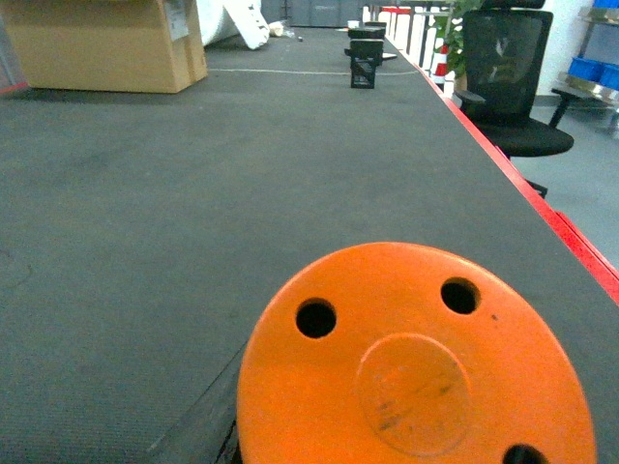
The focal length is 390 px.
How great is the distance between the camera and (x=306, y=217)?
0.550m

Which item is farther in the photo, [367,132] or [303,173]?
[367,132]

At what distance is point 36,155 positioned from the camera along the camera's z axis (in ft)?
2.413

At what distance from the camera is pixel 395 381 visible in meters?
0.072

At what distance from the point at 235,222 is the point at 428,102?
777 mm

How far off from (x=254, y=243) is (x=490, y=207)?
362mm

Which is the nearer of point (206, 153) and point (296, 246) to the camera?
point (296, 246)

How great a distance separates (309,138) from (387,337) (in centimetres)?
79.3

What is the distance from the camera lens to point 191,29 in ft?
3.851

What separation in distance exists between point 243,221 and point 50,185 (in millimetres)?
351

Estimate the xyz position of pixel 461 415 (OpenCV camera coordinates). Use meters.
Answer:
(0.026, 0.031, 0.069)

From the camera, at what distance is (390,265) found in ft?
0.270

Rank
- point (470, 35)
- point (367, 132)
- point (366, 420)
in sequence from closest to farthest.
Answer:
point (366, 420), point (367, 132), point (470, 35)

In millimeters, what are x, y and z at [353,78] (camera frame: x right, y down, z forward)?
(114, -498, 1189)

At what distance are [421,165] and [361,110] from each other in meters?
0.357

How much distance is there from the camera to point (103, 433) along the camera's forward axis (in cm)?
28.8

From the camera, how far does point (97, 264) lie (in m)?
0.452

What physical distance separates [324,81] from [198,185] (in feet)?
2.662

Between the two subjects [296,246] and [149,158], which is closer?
[296,246]

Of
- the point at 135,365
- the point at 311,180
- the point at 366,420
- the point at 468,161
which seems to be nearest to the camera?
the point at 366,420

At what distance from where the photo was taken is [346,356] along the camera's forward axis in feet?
0.246

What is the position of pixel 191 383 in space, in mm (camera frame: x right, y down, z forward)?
(-103, 119, 323)

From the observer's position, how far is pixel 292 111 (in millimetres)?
990
